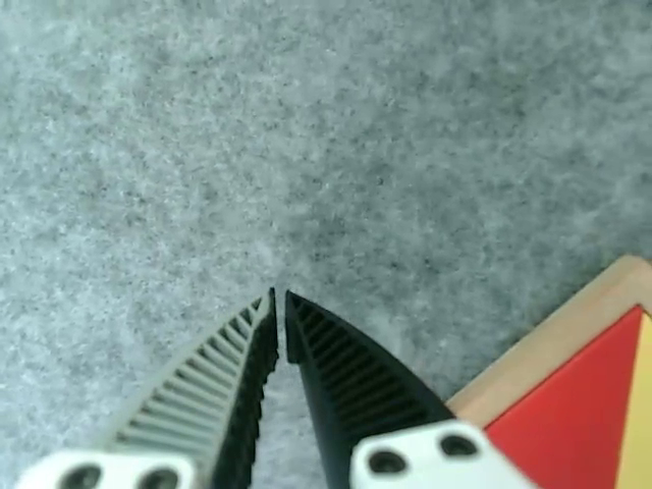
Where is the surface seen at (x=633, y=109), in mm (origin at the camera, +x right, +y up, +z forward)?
(94, 42, 140)

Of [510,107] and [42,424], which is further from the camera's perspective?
[42,424]

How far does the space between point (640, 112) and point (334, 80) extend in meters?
0.09

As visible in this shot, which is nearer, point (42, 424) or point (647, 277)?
point (647, 277)

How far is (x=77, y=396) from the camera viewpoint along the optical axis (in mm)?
160

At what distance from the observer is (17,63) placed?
0.15 metres

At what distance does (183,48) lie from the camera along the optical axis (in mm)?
143

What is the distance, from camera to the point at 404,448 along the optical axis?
0.241 ft

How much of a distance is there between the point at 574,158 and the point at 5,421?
0.692 ft

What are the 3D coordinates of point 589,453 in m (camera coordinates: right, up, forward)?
(0.084, -0.066, 0.146)

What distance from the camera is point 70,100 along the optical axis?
0.481ft

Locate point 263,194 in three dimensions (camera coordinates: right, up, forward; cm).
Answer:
(-1.9, 1.7, 14.8)

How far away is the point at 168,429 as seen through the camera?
0.268 feet

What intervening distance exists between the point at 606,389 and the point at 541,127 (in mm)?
84

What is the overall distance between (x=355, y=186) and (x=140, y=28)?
0.08 m

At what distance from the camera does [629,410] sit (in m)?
0.14

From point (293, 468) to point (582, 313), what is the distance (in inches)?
4.24

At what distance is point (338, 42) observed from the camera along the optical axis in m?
0.14

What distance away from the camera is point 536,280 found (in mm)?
148

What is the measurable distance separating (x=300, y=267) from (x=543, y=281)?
78 millimetres
